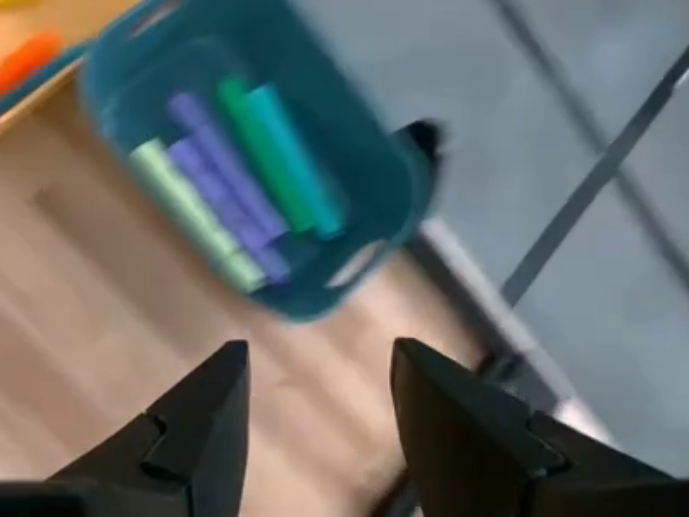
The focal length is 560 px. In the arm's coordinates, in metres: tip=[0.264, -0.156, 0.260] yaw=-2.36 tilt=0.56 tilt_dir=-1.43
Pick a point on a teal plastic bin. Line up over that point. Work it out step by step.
Teal plastic bin: at (376, 178)
Going straight down, the gripper lands at: (139, 326)
Error right in the image ≈ 0.156 m
Error up in the image ≈ 0.103 m
Image right, in the arm's axes = (cos(yaw), sin(yaw)) = (cos(-2.36), sin(-2.36)) = (-0.710, -0.704)
Image up, in the arm's axes = (-sin(yaw), cos(yaw)) = (0.704, -0.710)
Move = error right · image right + error up · image up = 0.156 · (-0.710, -0.704) + 0.103 · (0.704, -0.710) = (-0.038, -0.183) m
New position = tip + move = (0.264, -0.156) + (-0.038, -0.183) = (0.226, -0.339) m
Length of the move = √((-0.038)² + (-0.183)²) = 0.187 m
Lined up already (within 0.02 m)? 0.187 ≥ 0.02, so no
